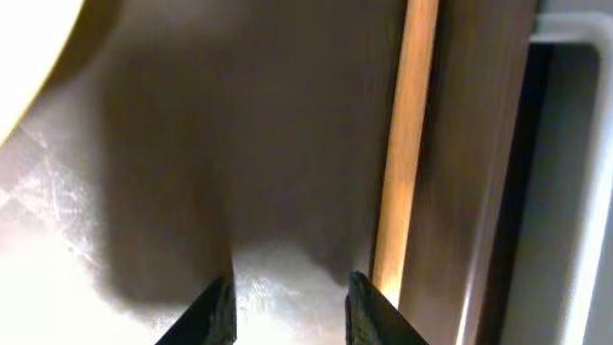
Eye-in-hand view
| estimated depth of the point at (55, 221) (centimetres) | 8.5 |
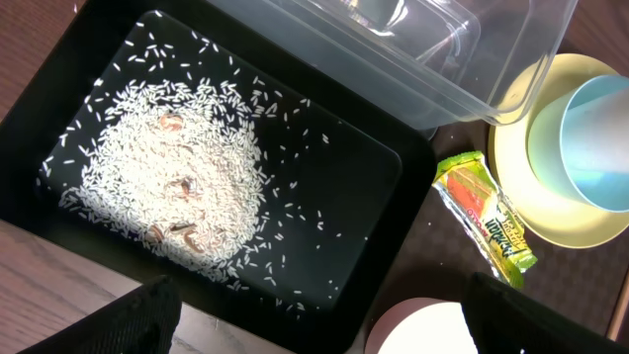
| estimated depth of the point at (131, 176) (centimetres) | 24.4 |
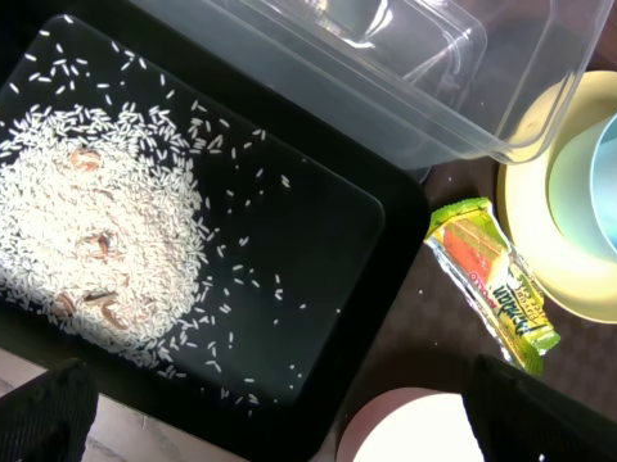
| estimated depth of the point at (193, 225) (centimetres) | 25.6 |
